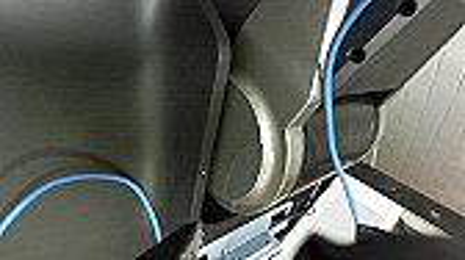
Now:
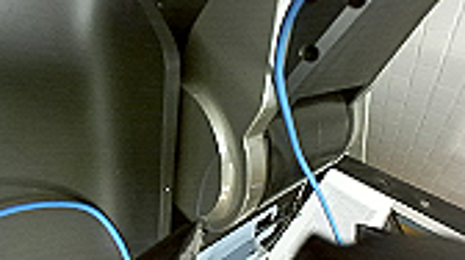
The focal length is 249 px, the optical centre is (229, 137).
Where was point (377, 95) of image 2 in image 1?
[394, 103]
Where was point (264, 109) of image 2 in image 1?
[310, 102]
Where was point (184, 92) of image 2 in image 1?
[230, 83]
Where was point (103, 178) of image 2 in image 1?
[147, 158]
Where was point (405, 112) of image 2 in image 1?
[421, 121]
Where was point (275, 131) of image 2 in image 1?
[312, 126]
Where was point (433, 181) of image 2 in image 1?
[444, 192]
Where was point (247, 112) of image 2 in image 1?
[293, 104]
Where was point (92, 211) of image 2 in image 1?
[133, 186]
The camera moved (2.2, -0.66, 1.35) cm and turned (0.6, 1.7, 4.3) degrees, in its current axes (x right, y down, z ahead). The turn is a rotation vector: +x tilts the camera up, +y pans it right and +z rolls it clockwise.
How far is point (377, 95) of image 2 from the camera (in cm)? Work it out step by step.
Match in image 1: (394, 103)
Lens distortion: small
With the camera's turn undone = (394, 103) rotated by (-0.6, -1.7, -4.3) degrees = (380, 95)
Shift in x = 380 - 377 = 3 px, too small to triangulate
Depth: about 115.3 cm
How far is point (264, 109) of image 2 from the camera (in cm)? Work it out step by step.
Match in image 1: (310, 102)
Lens distortion: small
With the camera's turn undone = (310, 102) rotated by (-0.6, -1.7, -4.3) degrees = (299, 99)
Shift in x = 299 - 264 = 35 px
Pixels from centre = 299 - 229 = 70 px
Depth = (focal length * move right - pixels from centre * move ahead) / shift = (249 * 2.2 - 70 * 1.35) / 35 = (547.8 - 94.5) / 35 = 453.3 / 35 = 13.0 cm
